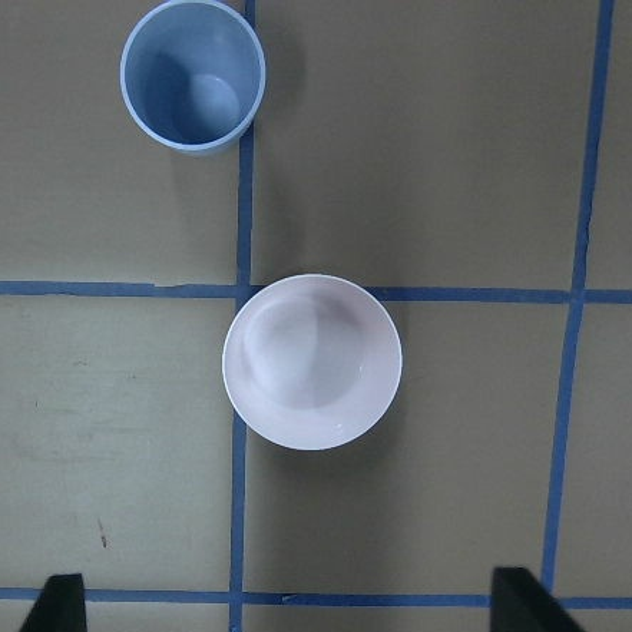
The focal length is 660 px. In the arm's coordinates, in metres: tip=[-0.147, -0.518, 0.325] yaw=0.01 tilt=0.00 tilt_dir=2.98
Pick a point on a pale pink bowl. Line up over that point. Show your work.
Pale pink bowl: pixel (311, 361)
Spot straight below the gripper: (253, 375)
Error right in the image ≈ 0.042 m
Error up in the image ≈ 0.009 m
Image right, in the arm's axes = (cos(yaw), sin(yaw)) = (cos(0.01), sin(0.01)) = (1.000, 0.010)
Image up, in the arm's axes = (-sin(yaw), cos(yaw)) = (-0.010, 1.000)
Move = error right · image right + error up · image up = 0.042 · (1.000, 0.010) + 0.009 · (-0.010, 1.000) = (0.042, 0.009) m
Goal = tip + move = (-0.147, -0.518) + (0.042, 0.009) = (-0.105, -0.509) m
Distance to move = √(0.042² + 0.009²) = 0.043 m
Already lined up (within 0.02 m)? 0.043 ≥ 0.02, so no
